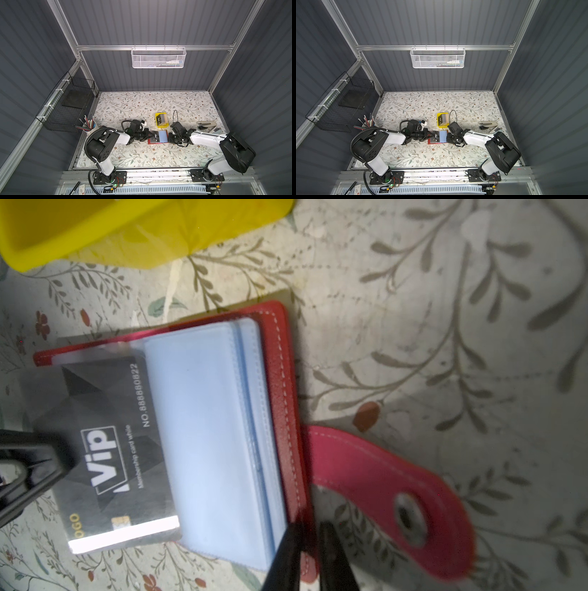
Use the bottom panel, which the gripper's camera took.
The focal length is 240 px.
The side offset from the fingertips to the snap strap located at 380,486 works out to 0.9 in right.
